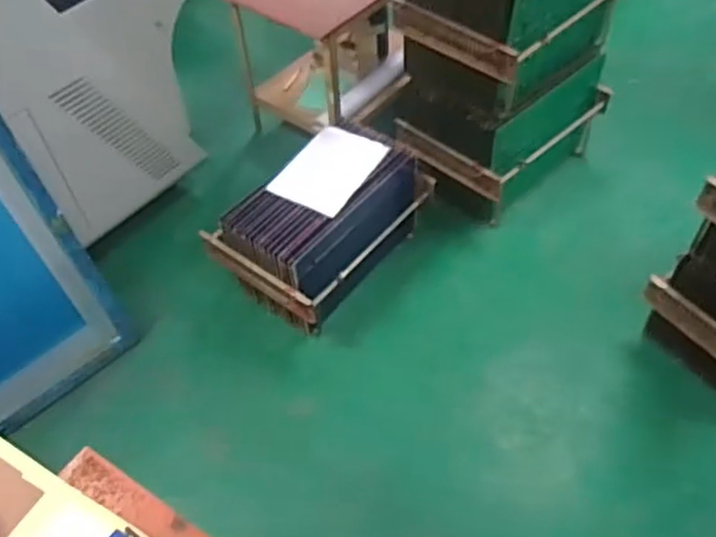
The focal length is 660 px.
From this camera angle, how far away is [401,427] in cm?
185.4

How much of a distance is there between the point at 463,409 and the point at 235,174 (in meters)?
1.321

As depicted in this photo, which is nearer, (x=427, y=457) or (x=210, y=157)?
(x=427, y=457)

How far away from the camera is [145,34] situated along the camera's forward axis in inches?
80.42

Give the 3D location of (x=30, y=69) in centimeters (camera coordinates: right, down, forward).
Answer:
(-81.1, -47.6, 170.8)

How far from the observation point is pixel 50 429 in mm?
1674

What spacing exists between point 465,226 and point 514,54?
548mm

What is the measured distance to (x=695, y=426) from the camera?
5.562ft

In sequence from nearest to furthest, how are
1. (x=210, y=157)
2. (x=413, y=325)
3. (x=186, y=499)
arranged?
1. (x=186, y=499)
2. (x=413, y=325)
3. (x=210, y=157)

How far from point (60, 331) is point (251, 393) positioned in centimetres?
55.9

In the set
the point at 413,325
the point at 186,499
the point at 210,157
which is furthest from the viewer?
the point at 210,157

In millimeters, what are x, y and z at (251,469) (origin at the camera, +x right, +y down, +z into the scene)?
(-302, 578, 1806)

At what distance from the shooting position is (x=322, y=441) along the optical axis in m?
1.860

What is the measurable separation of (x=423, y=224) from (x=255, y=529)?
106.6 cm

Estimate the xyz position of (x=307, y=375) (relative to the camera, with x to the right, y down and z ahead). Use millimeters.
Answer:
(-151, 327, 1928)

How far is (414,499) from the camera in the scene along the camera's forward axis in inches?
68.67

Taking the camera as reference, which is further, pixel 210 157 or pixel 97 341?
pixel 210 157

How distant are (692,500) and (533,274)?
2.438 feet

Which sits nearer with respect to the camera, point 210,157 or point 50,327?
point 50,327

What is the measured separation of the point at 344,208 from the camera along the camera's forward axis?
1.817m

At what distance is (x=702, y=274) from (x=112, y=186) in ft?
5.453

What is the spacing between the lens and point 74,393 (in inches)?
70.20

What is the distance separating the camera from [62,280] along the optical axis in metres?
1.761
